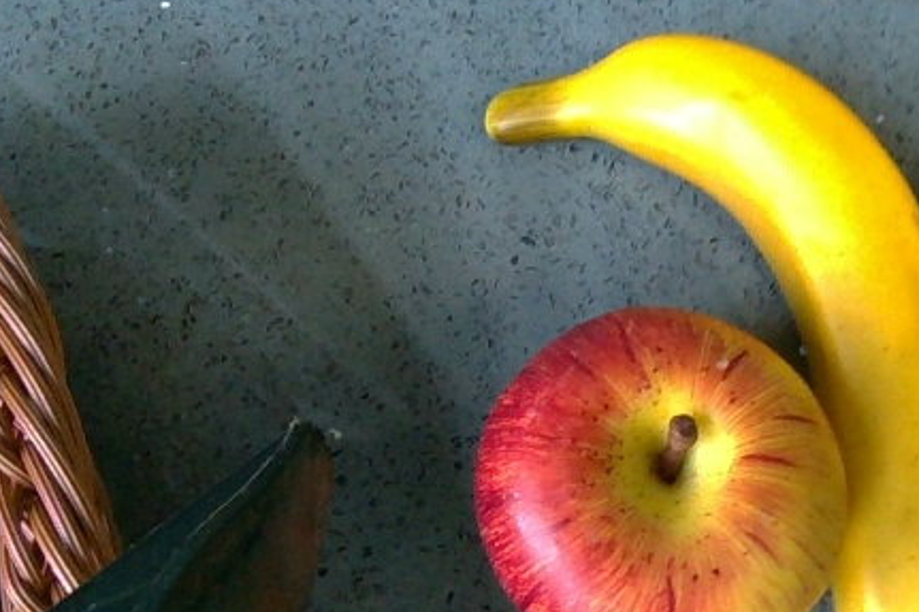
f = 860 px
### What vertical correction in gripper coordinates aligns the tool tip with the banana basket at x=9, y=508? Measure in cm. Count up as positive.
-3.5

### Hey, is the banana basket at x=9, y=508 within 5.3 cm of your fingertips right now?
nope

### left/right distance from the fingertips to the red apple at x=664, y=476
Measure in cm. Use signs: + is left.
-0.6

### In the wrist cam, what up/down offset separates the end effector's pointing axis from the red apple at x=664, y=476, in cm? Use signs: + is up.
-4.5

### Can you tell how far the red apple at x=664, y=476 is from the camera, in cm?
16.2

